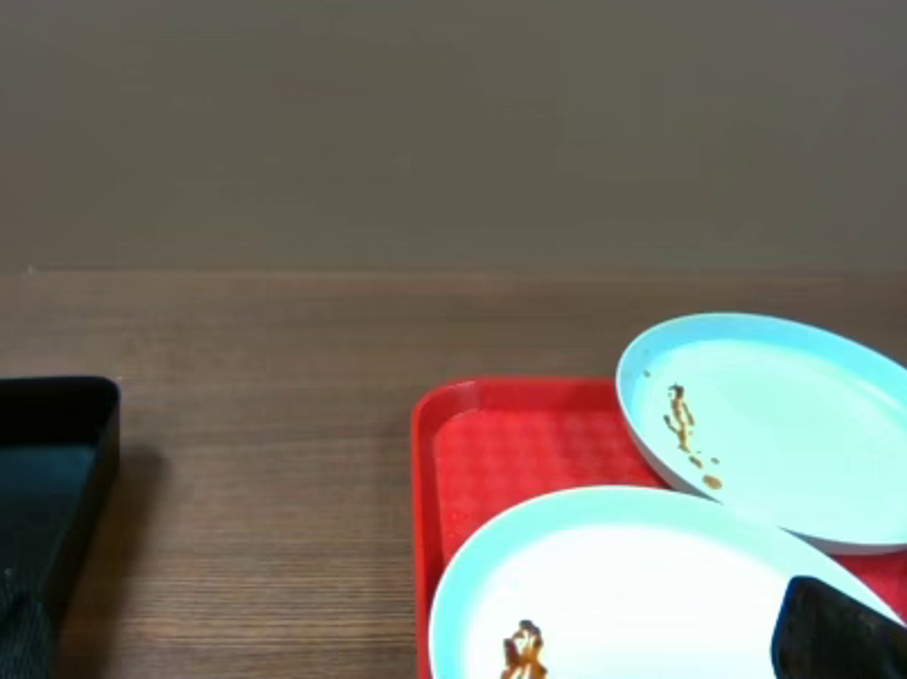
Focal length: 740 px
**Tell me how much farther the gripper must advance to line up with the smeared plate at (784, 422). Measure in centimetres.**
28.9

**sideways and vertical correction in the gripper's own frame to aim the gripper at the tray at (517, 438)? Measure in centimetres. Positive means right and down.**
[5.9, 14.8]

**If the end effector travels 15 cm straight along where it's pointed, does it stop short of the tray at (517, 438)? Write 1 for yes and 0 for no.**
1

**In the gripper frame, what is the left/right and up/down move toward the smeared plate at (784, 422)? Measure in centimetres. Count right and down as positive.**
[21.3, 14.3]

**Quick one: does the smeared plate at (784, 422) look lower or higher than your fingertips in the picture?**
higher

